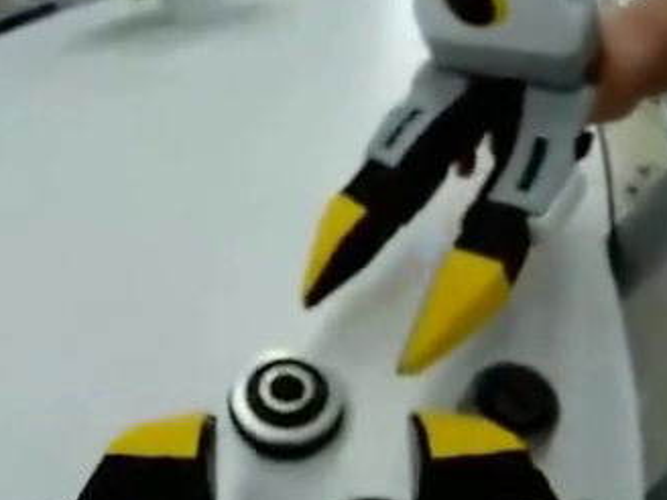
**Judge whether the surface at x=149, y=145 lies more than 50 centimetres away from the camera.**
No.

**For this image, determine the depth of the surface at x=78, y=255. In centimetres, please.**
22.2 centimetres.

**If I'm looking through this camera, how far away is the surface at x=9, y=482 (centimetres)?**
12.1 centimetres.

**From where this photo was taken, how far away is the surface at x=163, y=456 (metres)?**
0.086 metres.

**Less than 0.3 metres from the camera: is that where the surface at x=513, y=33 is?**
Yes.

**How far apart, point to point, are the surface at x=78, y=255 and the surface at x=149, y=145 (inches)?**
5.3 inches.

